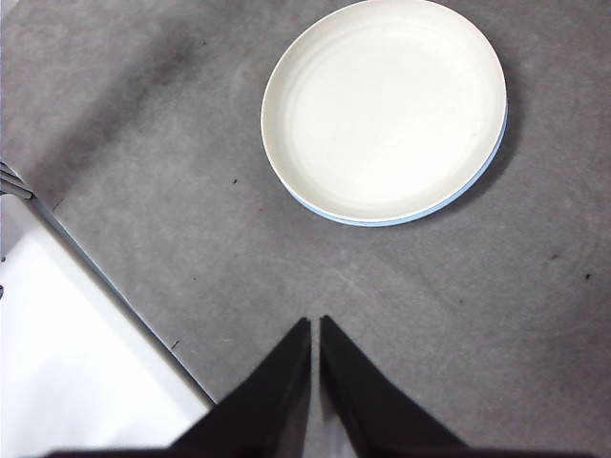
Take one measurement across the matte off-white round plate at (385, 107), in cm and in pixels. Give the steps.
Real size: about 20.7 cm
Edges: (262, 113), (505, 113)
Size in the image = 505 - 262 = 243 px
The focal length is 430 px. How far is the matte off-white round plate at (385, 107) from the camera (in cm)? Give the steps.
Distance from the camera = focal length * real size / size in the image = 430 * 20.7 / 243 = 36.6 cm
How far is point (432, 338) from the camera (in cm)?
31.9
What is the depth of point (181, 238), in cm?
41.2
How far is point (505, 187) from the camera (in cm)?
33.9
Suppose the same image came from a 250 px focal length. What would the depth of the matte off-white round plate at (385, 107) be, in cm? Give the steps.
Distance from the camera = focal length * real size / size in the image = 250 * 20.7 / 243 = 21.3 cm
